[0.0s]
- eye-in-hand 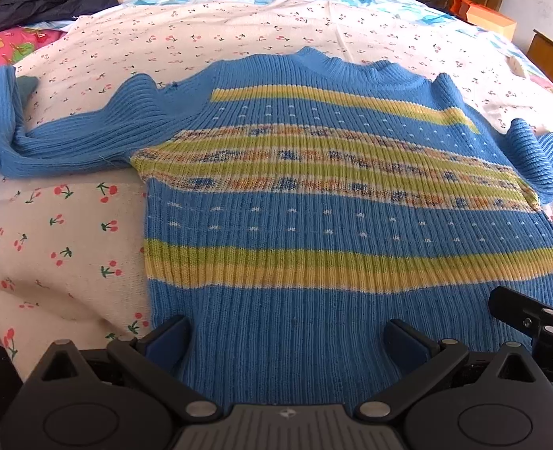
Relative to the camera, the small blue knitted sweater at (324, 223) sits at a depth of 17 cm.
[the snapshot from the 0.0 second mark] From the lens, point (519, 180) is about 22 cm away.
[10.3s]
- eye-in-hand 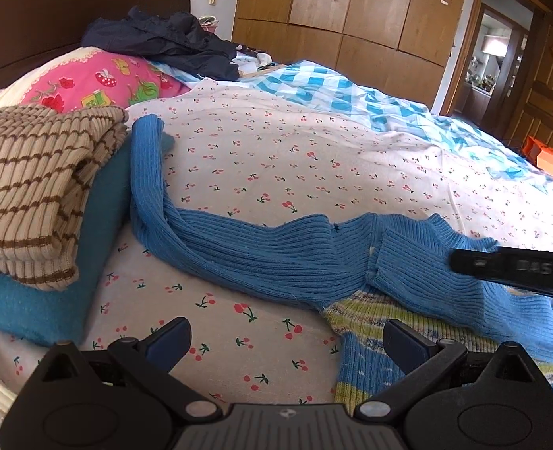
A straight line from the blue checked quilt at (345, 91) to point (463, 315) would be 90 cm long.
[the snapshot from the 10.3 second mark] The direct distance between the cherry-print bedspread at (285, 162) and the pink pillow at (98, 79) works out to 39 cm.
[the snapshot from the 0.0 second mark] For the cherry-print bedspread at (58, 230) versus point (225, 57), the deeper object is point (225, 57).
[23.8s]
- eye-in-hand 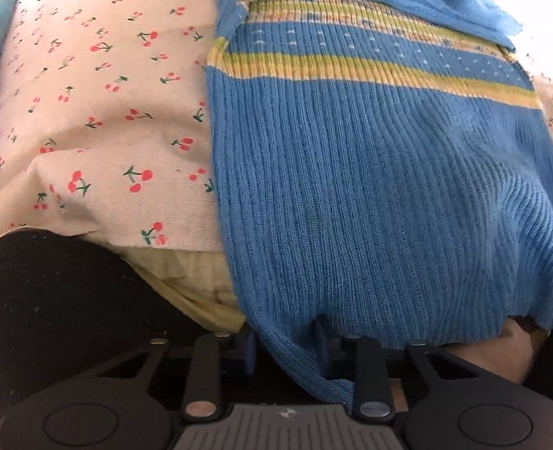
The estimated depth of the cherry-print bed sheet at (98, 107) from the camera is 15 cm.
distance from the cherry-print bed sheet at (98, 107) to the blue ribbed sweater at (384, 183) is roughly 18 cm
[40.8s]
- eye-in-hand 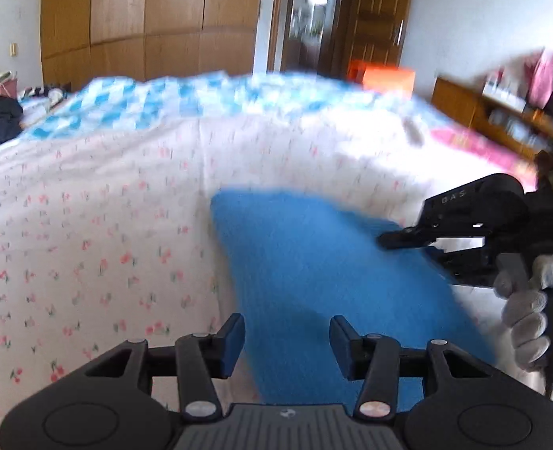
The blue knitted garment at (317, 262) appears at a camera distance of 22 cm.
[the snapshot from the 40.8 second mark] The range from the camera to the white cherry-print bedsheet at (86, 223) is 31 cm.
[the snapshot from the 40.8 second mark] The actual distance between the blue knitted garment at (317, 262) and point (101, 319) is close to 18 cm.
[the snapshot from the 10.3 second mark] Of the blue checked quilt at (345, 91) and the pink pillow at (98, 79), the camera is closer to the pink pillow.
